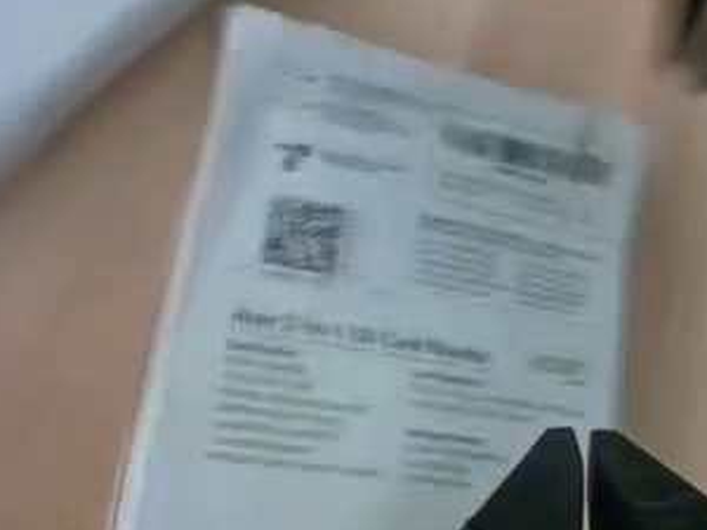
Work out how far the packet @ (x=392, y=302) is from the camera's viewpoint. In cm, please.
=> 15.8
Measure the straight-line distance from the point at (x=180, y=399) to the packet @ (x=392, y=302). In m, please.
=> 0.044
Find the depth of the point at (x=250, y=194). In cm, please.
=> 15.8
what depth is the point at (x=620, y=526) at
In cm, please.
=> 7.5
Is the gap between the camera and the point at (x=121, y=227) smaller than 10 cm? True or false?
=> false
